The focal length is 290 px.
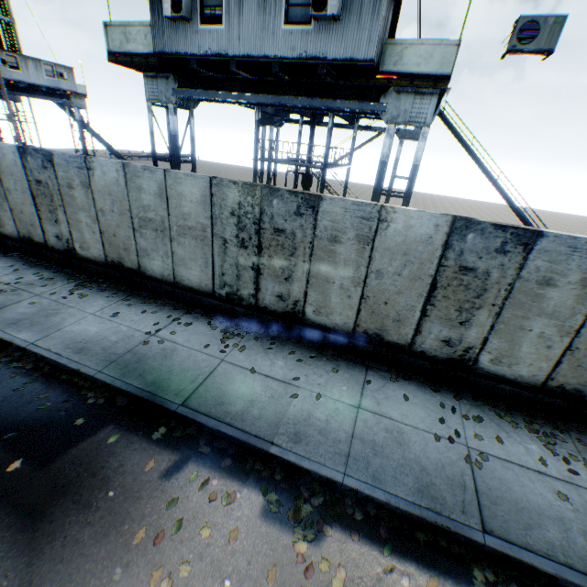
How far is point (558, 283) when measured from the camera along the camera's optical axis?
16.1 ft

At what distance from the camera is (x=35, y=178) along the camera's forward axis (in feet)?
27.1

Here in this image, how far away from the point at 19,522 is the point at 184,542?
2051 mm

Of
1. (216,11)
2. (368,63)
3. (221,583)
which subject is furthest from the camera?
(216,11)

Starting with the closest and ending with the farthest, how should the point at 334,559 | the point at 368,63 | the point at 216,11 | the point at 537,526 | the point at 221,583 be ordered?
the point at 221,583 → the point at 334,559 → the point at 537,526 → the point at 368,63 → the point at 216,11

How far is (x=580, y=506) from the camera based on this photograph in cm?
429

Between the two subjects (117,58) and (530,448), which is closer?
(530,448)

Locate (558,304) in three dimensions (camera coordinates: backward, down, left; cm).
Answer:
(-503, 20, -454)

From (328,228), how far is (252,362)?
324 cm

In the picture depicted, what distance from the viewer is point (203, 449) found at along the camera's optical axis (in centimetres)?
468

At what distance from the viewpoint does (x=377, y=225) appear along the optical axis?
554 centimetres

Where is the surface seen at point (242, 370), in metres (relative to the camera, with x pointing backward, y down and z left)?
(-6.09, 1.59, 1.06)

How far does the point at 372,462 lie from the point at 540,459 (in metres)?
2.91

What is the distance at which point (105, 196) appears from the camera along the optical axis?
762 cm

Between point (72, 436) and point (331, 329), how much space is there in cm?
509

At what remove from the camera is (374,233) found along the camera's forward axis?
562 cm

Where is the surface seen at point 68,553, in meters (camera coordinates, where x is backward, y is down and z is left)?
(-3.40, 3.01, 2.61)

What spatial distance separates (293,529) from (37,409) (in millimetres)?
4660

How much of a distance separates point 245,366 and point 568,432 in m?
6.30

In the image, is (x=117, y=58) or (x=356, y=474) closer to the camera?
(x=356, y=474)

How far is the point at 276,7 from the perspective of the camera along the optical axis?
25.2ft

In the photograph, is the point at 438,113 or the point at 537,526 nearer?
the point at 537,526

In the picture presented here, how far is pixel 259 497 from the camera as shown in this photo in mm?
4141
